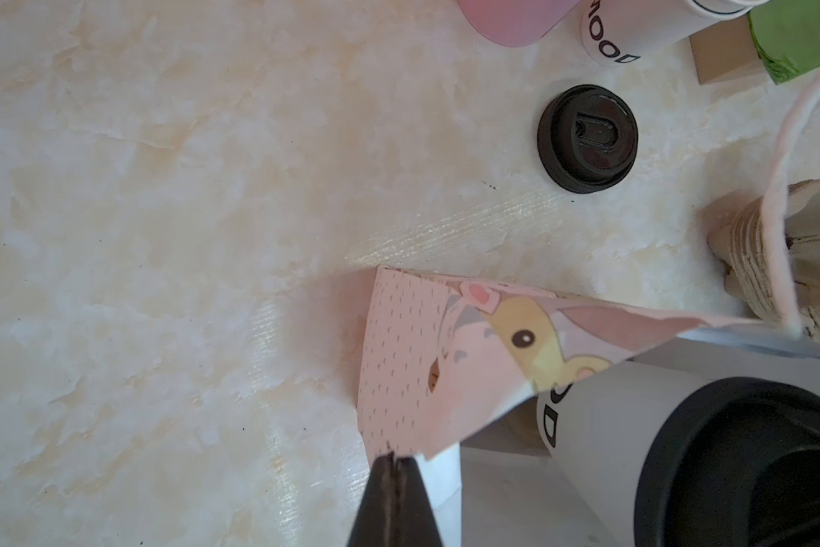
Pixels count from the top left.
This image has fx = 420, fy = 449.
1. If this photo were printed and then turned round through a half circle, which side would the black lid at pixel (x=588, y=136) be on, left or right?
Left
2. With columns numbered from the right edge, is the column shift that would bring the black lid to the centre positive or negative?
Positive
